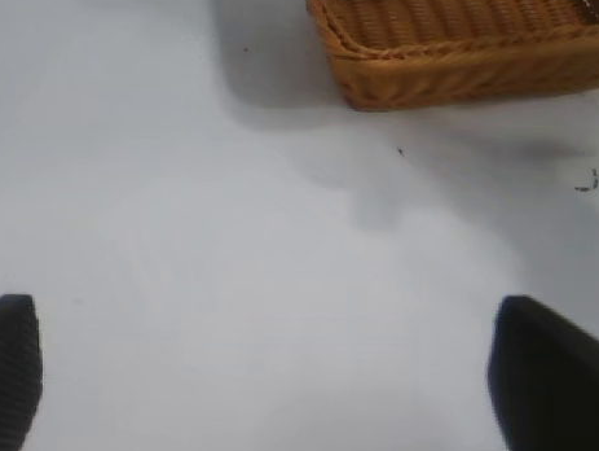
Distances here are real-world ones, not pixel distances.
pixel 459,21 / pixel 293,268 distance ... 0.253 m
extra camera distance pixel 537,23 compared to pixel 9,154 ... 0.074 m
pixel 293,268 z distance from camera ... 0.406 m
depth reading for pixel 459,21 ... 0.521 m
